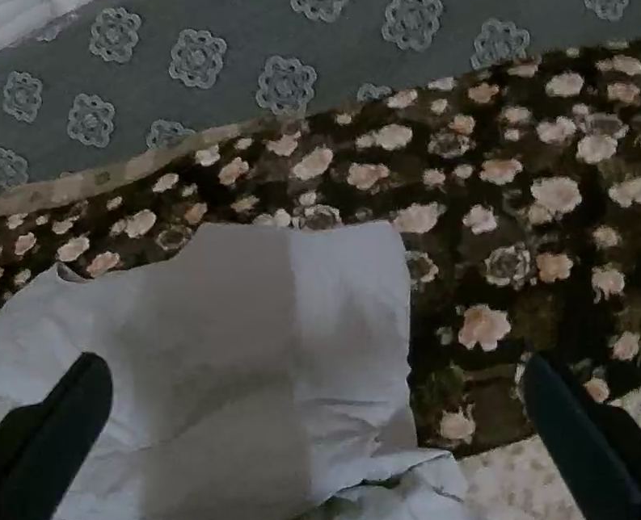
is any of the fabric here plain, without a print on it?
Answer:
yes, the white one
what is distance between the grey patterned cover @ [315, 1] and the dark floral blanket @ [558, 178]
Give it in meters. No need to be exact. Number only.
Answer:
0.37
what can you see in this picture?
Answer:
a crumpled white cloth lies over a dark fabric with pale pinkish flowers, with a grey patterned fabric behind and two dark gripper fingers at the lower edges.
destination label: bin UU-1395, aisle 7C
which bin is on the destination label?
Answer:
the label says bin UU-1395.
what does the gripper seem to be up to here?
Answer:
it looks like it's handling or sorting pieces of fabric.
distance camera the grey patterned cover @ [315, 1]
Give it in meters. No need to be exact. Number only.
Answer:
0.57
